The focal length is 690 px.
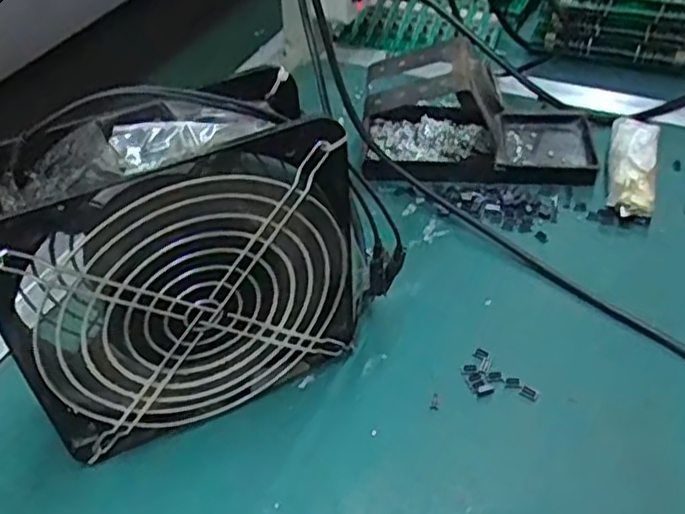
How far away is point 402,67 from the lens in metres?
0.47

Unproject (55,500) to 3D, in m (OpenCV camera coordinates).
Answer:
(-0.132, 0.112, 0.316)

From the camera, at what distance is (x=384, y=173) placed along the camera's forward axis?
1.558 feet

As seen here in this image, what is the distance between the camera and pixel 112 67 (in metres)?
0.72

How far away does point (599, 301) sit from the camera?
39.1cm

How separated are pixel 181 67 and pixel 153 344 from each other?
47.2 centimetres

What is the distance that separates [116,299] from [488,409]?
18.8cm

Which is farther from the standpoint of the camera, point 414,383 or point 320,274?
point 414,383

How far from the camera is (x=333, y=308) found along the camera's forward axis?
34.4cm

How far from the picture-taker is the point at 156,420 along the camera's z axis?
327mm

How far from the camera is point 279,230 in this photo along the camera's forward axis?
0.958ft

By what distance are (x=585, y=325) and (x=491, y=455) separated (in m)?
0.10

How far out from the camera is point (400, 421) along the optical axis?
340mm

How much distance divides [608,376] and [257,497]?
18.6 centimetres

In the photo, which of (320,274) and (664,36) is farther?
(664,36)

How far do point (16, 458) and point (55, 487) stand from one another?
29 millimetres

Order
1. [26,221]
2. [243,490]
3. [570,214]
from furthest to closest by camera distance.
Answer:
1. [570,214]
2. [243,490]
3. [26,221]

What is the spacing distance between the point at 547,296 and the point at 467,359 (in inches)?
2.75

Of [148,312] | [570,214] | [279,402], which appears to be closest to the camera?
[148,312]

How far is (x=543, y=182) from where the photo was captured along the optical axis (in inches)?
18.38

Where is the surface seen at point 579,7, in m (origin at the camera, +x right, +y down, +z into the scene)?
(0.185, -0.194, 0.539)

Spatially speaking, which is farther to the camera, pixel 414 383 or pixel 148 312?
pixel 414 383

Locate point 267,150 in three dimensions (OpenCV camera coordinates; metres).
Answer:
(-0.030, -0.042, 0.275)
